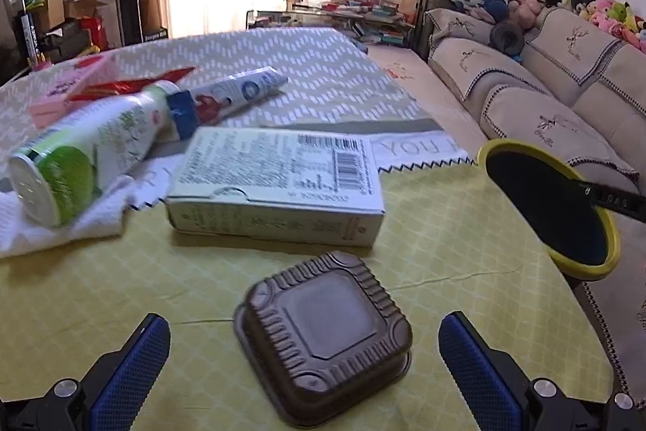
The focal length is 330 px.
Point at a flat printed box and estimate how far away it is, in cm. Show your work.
Position in the image: (276, 184)
Opposite edges: (174, 176), (381, 194)
Apparent span = sqrt((381 - 174)**2 + (194 - 176)**2) = 208 px
True span ~ 11.1 cm
Distance from the camera = focal length * true span / apparent span = 330 * 11.1 / 208 = 17.6 cm
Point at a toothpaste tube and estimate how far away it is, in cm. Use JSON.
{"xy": [239, 92], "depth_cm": 26.7}
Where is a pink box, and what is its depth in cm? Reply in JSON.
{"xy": [71, 87], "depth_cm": 24.5}
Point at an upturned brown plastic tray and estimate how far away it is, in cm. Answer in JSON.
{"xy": [323, 336], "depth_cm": 11.7}
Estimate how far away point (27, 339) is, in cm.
12.9
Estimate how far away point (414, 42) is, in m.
2.149
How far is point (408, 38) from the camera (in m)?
2.173
